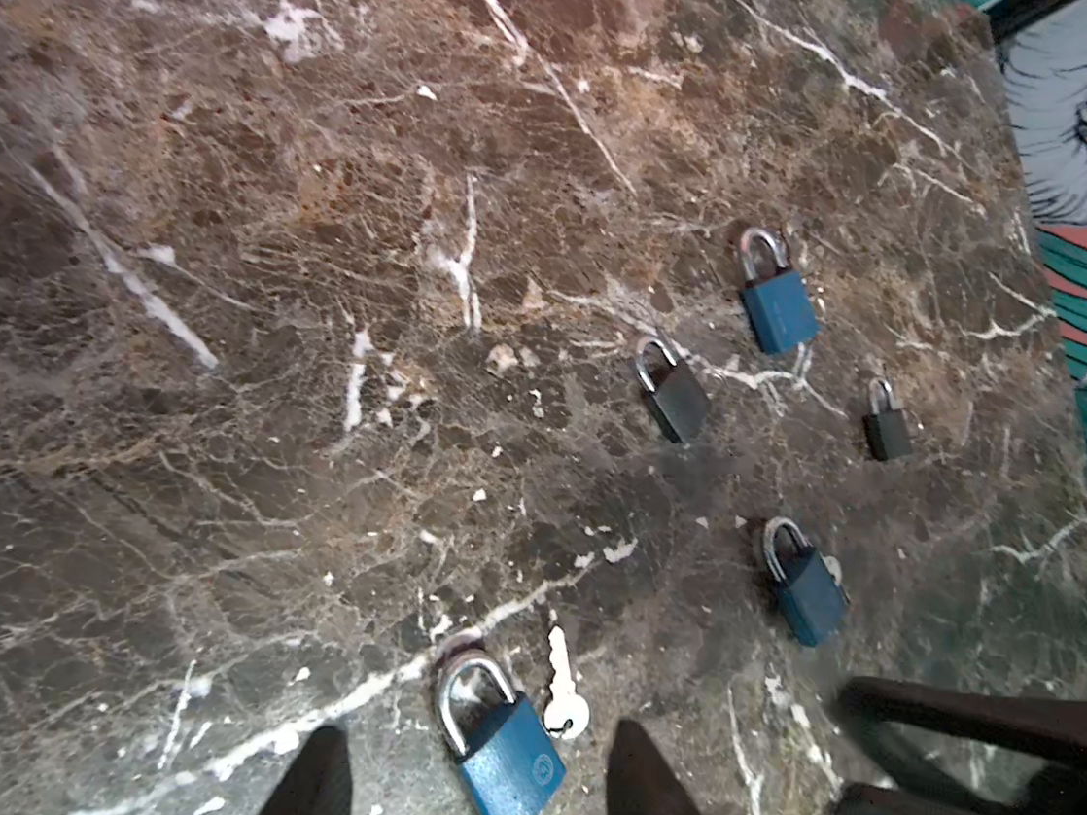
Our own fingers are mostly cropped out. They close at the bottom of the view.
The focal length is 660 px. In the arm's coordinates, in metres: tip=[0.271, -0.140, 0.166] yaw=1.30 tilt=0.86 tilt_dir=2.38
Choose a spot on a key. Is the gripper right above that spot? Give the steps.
Key: pixel (561, 681)
Spot straight below the gripper: (242, 655)
Offset right in the image: about 0.133 m
Offset up in the image: about -0.017 m
Image right, in the arm's axes = (cos(yaw), sin(yaw)) = (cos(1.30), sin(1.30)) = (0.267, 0.964)
Image up, in the arm's axes = (-sin(yaw), cos(yaw)) = (-0.964, 0.267)
Move = offset right * image right + offset up * image up = 0.133 * (0.267, 0.964) + (-0.017) * (-0.964, 0.267) = (0.052, 0.124) m
Target = tip + move = (0.271, -0.140) + (0.052, 0.124) = (0.323, -0.016) m
Distance to move = sqrt(0.052^2 + 0.124^2) = 0.134 m
Lined up (within 0.02 m)? 0.134 >= 0.02, so no
